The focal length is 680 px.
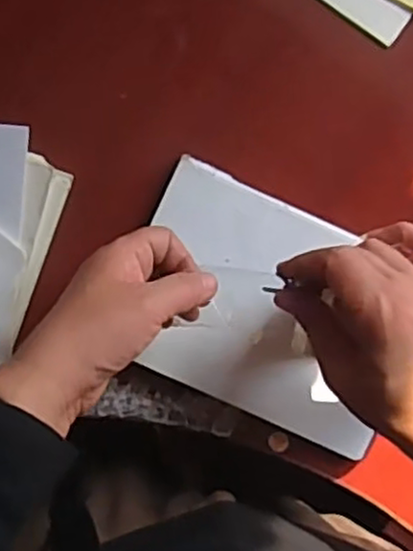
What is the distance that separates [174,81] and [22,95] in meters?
0.112

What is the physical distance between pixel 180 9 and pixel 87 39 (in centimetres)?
7.1

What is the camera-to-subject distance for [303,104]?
496 millimetres

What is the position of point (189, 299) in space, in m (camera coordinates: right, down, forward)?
(-0.011, 0.012, 0.379)

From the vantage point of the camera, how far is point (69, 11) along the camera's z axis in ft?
1.537

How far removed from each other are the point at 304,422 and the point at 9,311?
228 millimetres

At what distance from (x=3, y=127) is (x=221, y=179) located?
158mm

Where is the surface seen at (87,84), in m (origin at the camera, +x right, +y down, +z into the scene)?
(-0.088, -0.141, 0.481)

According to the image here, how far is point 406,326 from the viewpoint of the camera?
0.359 m

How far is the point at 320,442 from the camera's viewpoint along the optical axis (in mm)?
516

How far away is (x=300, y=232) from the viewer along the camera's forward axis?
488mm

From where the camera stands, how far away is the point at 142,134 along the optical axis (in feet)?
1.605

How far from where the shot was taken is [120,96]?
1.591 feet

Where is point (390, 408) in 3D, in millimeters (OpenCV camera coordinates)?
(94, 67, 371)

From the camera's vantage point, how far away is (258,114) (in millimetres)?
494

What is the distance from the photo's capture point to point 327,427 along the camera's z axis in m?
0.516

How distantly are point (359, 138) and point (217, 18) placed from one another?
0.135 metres
